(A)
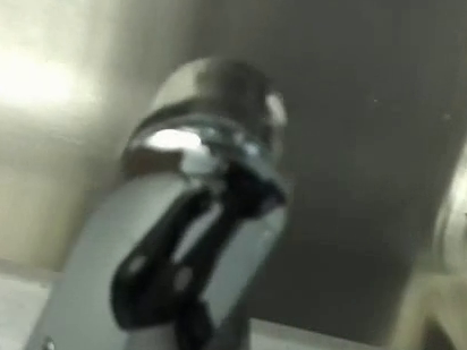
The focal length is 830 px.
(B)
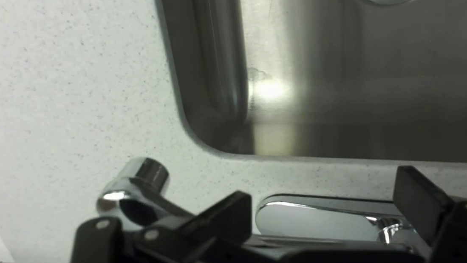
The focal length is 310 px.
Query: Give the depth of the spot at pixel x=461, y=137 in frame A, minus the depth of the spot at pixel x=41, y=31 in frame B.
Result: 0.142 metres.
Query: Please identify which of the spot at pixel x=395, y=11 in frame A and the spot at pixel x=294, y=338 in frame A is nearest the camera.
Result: The spot at pixel x=294, y=338 in frame A.
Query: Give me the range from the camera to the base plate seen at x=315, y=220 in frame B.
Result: 0.274 metres.
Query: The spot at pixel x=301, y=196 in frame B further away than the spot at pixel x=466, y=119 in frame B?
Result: Nope.
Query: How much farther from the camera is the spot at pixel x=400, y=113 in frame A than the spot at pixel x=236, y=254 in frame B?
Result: 0.334 metres.
